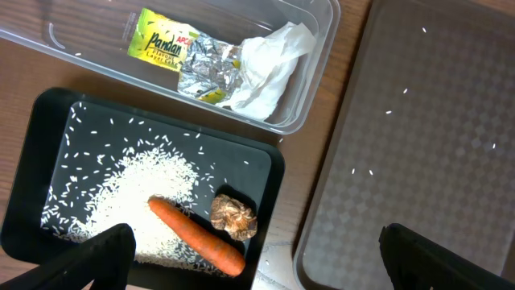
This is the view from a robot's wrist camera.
Question: Is the black tray @ (48,121) closer to the image's left edge than to its right edge?
a) yes
b) no
Answer: a

Question: Which side of the crumpled wrapper @ (189,60), right or left in the camera view, faces away from the white tissue @ (269,65)?
a) right
b) left
Answer: b

Question: To tow the crumpled wrapper @ (189,60) over to the white tissue @ (269,65), which way should the robot drag it, left or right?
a) left
b) right
Answer: b

